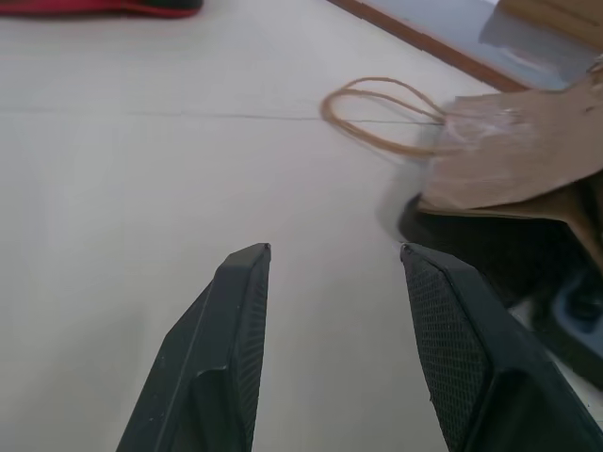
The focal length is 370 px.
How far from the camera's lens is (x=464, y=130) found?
0.282 m

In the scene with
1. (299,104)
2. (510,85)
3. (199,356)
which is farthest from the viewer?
(510,85)

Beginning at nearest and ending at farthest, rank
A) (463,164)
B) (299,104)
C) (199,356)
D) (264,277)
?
(199,356)
(264,277)
(463,164)
(299,104)

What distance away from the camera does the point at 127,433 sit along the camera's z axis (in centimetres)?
5.4

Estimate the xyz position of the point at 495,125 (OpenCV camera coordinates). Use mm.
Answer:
(147, -78, 280)

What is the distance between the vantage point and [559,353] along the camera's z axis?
181mm

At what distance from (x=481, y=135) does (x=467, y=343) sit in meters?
0.248

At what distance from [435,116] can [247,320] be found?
316 millimetres

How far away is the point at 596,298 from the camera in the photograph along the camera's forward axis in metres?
0.188

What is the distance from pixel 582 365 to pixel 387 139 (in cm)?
19.4

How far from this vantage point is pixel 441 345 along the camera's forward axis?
0.074 metres

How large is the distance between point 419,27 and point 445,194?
35.9 centimetres

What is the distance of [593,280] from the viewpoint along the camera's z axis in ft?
0.628

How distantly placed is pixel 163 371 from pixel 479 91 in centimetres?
44.0

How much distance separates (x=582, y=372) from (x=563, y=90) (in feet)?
0.815

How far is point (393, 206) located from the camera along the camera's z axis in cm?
24.3

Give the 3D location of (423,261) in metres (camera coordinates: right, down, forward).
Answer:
(0.028, 0.008, 0.086)

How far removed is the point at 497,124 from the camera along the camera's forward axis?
0.281m

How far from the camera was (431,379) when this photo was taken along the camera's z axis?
80 millimetres

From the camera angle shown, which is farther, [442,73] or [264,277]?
[442,73]

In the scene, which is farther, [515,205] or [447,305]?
[515,205]

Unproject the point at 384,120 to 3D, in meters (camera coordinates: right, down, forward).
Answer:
(0.071, -0.092, 0.316)

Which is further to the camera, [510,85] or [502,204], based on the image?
[510,85]
